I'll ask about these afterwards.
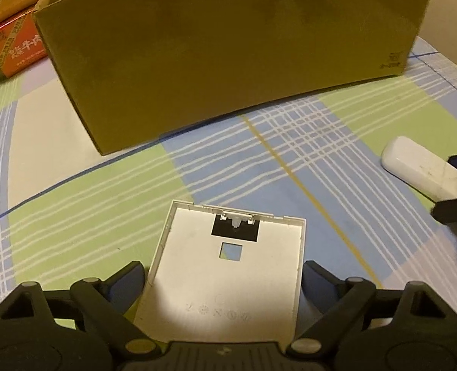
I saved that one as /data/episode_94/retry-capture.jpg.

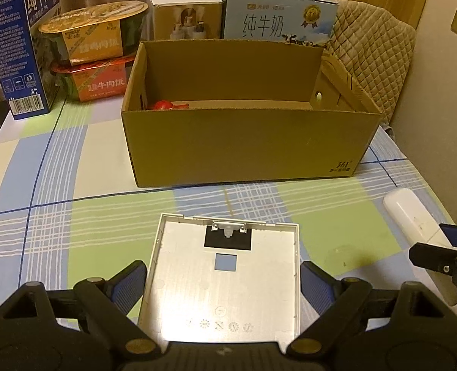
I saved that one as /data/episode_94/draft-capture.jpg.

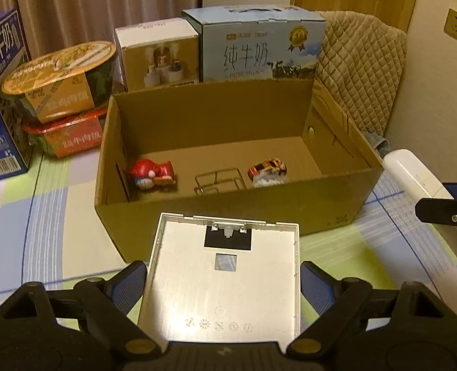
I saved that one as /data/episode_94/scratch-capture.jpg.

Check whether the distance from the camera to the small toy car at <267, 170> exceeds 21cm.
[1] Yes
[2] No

[1] Yes

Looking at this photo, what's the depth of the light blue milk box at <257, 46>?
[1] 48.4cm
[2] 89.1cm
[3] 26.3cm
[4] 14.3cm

[1] 48.4cm

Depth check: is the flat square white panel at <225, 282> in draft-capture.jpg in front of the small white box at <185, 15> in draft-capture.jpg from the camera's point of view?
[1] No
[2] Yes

[2] Yes

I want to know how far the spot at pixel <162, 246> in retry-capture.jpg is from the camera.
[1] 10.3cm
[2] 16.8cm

[2] 16.8cm

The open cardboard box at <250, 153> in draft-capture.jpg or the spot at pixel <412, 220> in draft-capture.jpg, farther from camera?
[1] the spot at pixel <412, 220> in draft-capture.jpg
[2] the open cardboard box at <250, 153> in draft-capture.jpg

[2] the open cardboard box at <250, 153> in draft-capture.jpg

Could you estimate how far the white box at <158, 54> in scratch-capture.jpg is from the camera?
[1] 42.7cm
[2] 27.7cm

[1] 42.7cm

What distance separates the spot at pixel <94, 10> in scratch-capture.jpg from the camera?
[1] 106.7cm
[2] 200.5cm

[1] 106.7cm

